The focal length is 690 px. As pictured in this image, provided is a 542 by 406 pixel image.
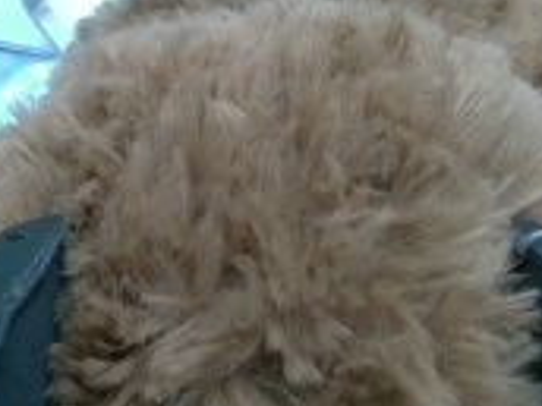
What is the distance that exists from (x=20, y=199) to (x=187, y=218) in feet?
0.090

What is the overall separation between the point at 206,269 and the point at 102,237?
16 millimetres

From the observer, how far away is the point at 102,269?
0.292 feet

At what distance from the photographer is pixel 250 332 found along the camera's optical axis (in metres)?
0.083

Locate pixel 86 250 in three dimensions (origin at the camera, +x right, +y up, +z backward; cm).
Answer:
(-2.5, -0.6, -9.1)

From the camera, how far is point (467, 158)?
3.78 inches

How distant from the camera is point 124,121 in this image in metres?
0.101

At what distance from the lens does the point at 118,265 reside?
0.290 feet

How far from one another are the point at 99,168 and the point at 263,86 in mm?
26

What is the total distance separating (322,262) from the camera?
0.282 ft

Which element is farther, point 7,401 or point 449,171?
point 449,171

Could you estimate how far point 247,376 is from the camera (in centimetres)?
8.2

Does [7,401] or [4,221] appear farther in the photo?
[4,221]

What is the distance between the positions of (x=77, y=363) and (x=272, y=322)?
25 mm

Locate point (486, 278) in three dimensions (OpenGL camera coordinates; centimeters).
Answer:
(2.7, -1.0, -8.8)

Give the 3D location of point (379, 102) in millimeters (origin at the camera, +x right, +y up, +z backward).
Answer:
(15, 14, -96)

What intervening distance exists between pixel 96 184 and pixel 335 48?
0.133 feet

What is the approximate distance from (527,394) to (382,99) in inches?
1.67

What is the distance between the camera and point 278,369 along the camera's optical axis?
0.082 metres

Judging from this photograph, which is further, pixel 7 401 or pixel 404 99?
pixel 404 99

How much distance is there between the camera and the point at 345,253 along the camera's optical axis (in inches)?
3.41
